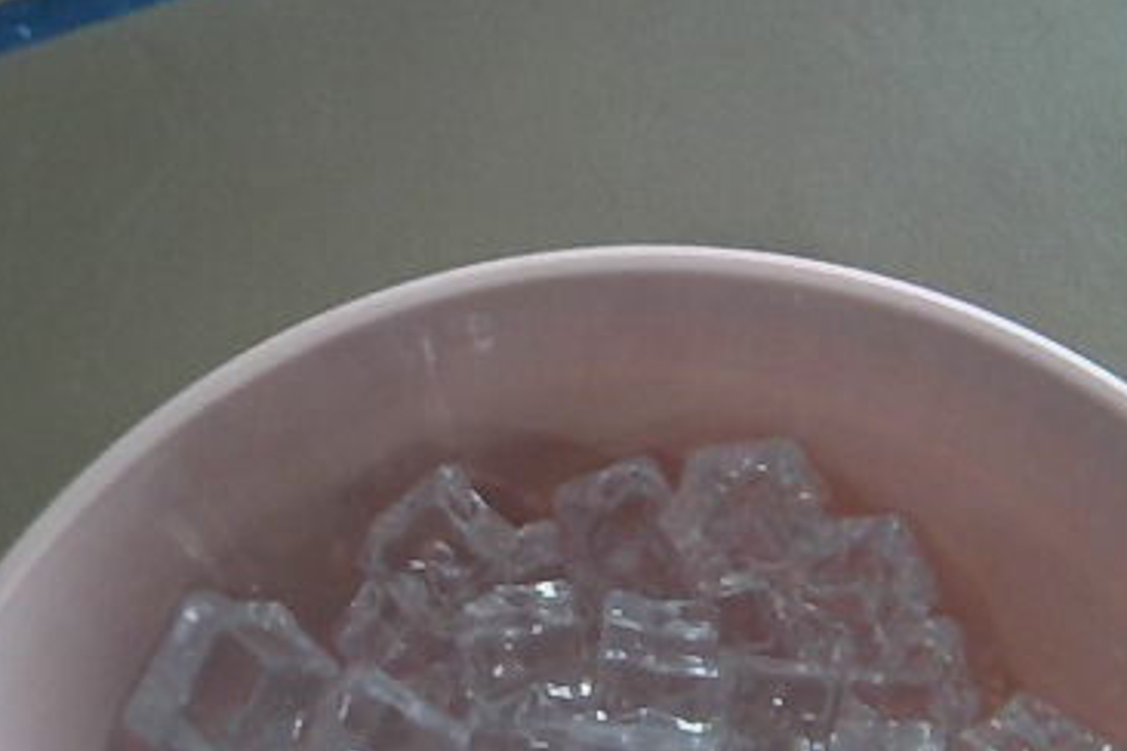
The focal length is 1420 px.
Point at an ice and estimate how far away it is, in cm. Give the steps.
Position in the image: (235, 672)
Opposite edges: (160, 646), (299, 726)
Apparent size = sqrt((299 - 160)^2 + (726 - 646)^2) = 160 px
True size: about 2.6 cm
Depth = focal length * true size / apparent size = 1420 * 2.6 / 160 = 23.1 cm
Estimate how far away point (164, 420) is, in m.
0.176
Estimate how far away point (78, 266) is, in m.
0.281
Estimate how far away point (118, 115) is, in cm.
28.3
